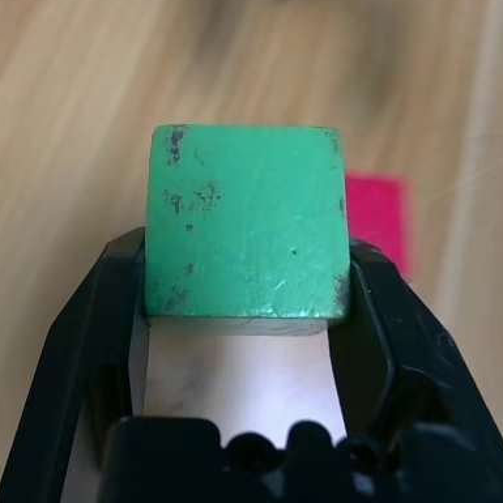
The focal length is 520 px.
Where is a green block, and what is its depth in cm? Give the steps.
Pixel: (246, 222)
Edges: (145, 220), (346, 225)
Apparent span = sqrt((346 - 145)^2 + (225 - 220)^2) = 201 px
Physical span: about 4.0 cm
Depth = focal length * physical span / apparent span = 520 * 4.0 / 201 = 10.3 cm
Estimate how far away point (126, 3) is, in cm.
26.0
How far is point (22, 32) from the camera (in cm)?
25.0
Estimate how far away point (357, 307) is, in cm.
9.6
